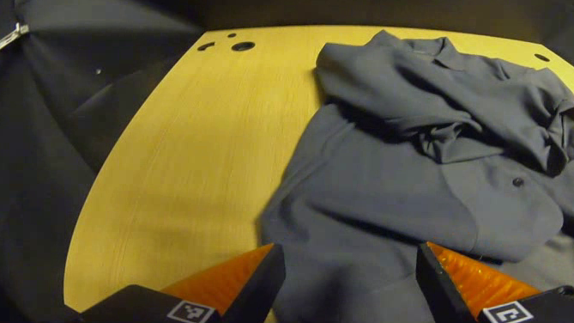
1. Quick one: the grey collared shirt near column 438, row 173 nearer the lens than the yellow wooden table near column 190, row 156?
Yes
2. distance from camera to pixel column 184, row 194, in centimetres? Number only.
29.2
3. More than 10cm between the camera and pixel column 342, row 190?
Yes
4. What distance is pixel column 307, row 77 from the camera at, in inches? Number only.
17.3
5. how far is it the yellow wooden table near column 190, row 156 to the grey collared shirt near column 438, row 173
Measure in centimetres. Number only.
29.2
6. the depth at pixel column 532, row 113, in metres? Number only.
0.265
